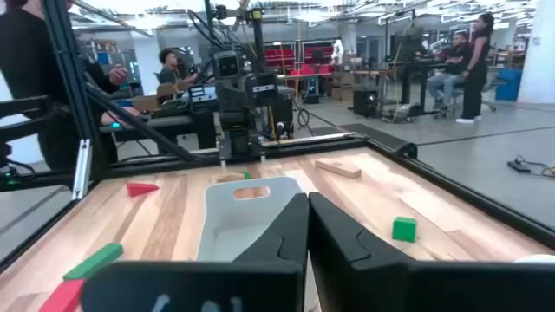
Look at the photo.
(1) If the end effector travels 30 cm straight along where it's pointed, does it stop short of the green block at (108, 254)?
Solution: no
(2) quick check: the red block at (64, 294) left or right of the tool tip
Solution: left
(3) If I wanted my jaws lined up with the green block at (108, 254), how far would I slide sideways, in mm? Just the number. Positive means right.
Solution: -250
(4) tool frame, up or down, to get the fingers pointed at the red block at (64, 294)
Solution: down
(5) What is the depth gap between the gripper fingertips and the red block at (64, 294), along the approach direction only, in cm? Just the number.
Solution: 13.8
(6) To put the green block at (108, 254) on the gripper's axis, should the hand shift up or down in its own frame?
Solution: down
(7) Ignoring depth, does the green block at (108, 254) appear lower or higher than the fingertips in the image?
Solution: lower
